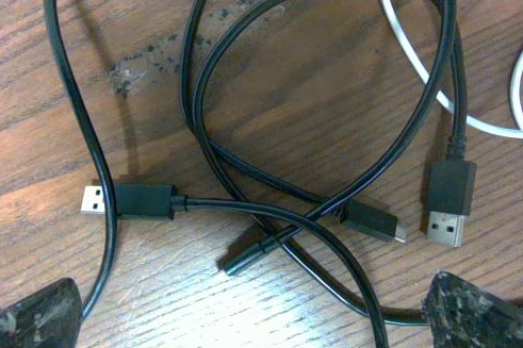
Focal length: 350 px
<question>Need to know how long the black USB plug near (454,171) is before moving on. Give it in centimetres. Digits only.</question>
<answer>3.2</answer>
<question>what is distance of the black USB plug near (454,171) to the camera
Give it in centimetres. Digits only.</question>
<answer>13.3</answer>
